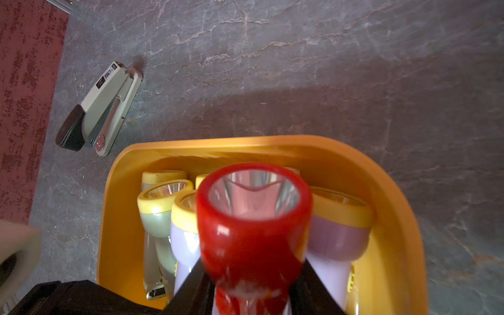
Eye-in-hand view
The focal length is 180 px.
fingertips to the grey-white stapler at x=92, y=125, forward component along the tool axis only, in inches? About 7.7 in
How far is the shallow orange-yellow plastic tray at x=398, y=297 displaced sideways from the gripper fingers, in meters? 0.070 m right
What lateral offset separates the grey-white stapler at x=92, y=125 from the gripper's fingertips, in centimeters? 24.3 cm left
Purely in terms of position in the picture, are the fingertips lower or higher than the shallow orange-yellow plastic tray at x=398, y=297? Higher
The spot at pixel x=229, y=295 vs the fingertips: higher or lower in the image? Lower
